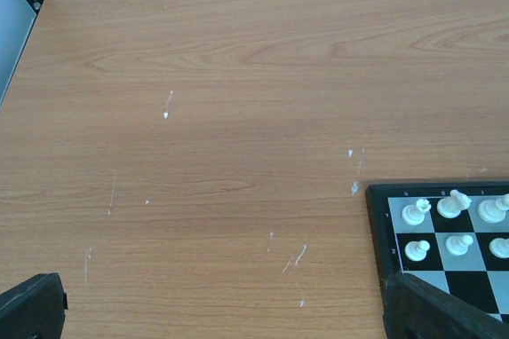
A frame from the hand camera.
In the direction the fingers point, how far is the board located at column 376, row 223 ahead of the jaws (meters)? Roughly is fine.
0.18 m or so.
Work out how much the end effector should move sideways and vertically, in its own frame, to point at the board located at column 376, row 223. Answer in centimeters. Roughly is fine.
Move 13 cm to the right and 10 cm down.
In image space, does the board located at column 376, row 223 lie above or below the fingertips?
In the picture, the board located at column 376, row 223 is above the fingertips.
